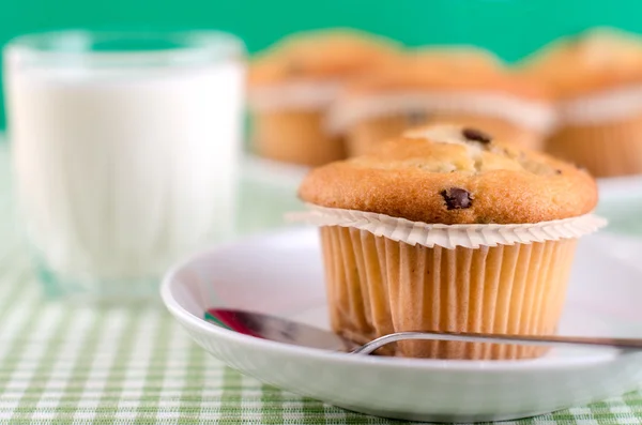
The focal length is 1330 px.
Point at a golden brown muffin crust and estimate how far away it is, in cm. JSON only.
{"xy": [453, 181], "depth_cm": 31.3}
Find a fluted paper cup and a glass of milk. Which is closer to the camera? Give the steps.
Fluted paper cup: pixel (445, 281), depth ≈ 32.0 cm
Glass of milk: pixel (122, 151), depth ≈ 40.7 cm
Comparison: 32.0 < 40.7
Closer: fluted paper cup
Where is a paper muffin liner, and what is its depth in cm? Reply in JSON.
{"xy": [449, 230], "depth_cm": 30.8}
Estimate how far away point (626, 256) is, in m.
0.371
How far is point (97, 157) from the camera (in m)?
0.405
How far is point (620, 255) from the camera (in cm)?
37.2
